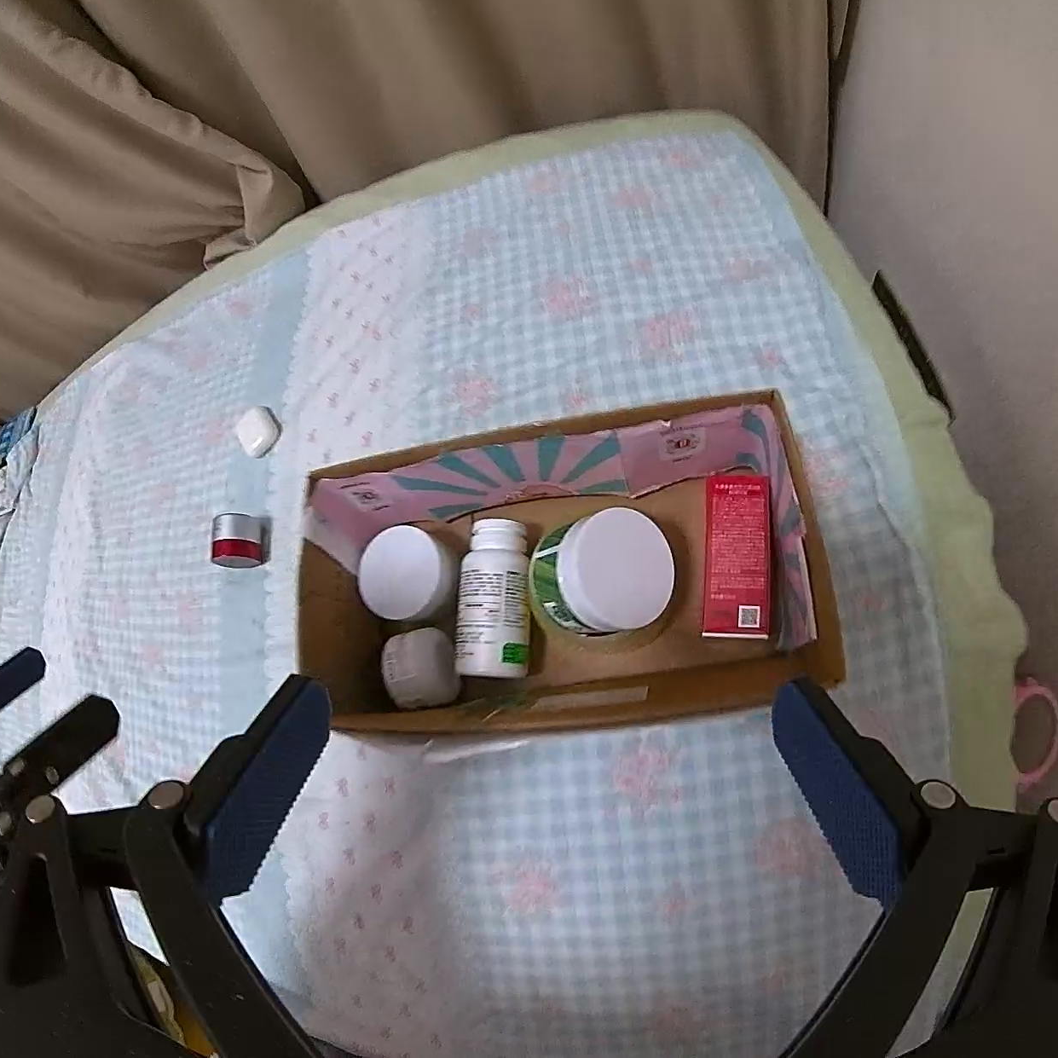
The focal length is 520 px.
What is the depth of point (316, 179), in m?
0.623
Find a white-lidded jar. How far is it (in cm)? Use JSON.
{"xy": [404, 571], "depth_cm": 35.8}
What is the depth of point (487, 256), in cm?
48.7
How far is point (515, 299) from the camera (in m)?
0.459
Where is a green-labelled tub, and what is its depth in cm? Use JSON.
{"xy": [609, 575], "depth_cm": 28.1}
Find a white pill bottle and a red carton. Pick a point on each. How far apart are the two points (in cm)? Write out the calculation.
White pill bottle: at (495, 602), depth ~ 33.6 cm
Red carton: at (736, 556), depth ~ 30.4 cm
Offset across the image ~ 15.1 cm
Depth offset = 33.6 - 30.4 = 3.2 cm
Straight-line distance = sqrt(offset across the image**2 + depth offset**2) = sqrt(15.1**2 + 3.2**2) = 15.4 cm
